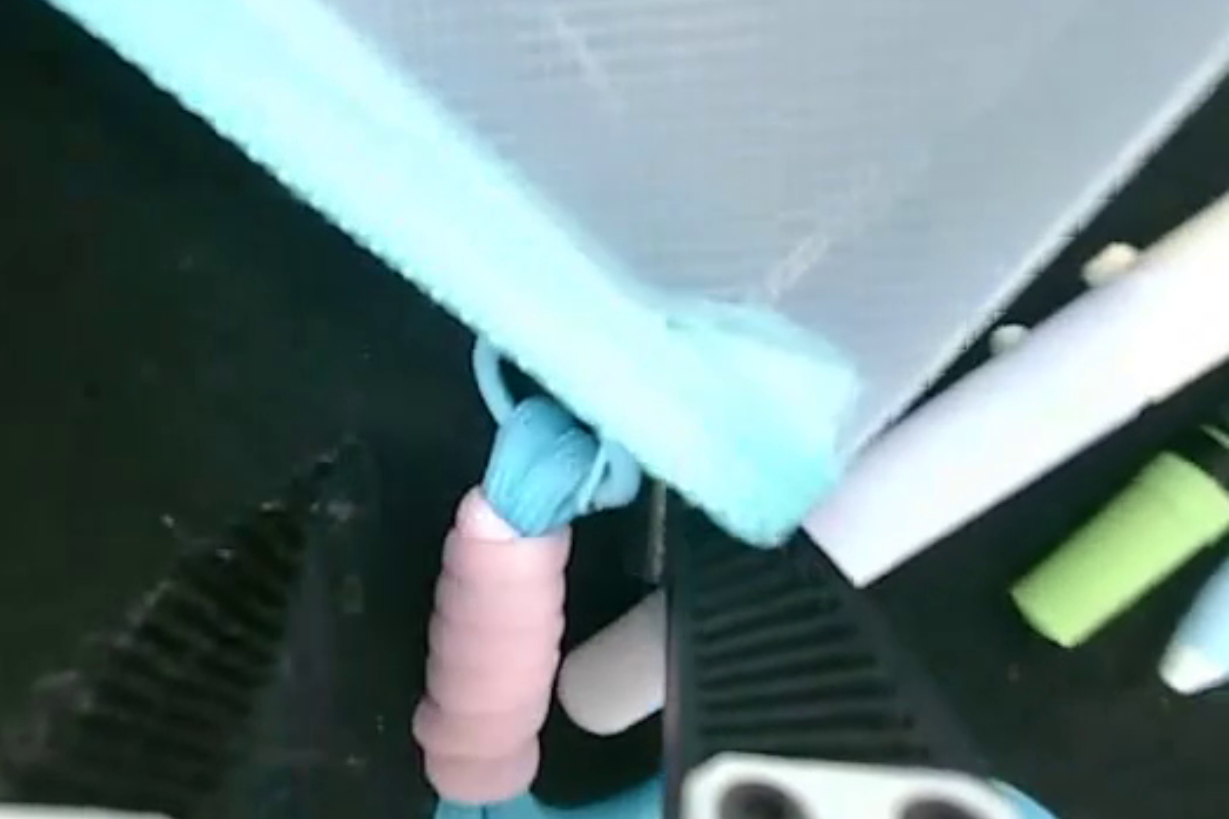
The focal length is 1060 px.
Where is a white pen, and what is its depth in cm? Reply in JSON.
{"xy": [1042, 423], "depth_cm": 11.3}
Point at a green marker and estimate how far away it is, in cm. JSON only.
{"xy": [1124, 547], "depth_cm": 12.7}
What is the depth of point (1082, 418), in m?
0.112
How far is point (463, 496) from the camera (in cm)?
12.8
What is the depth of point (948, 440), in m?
0.117
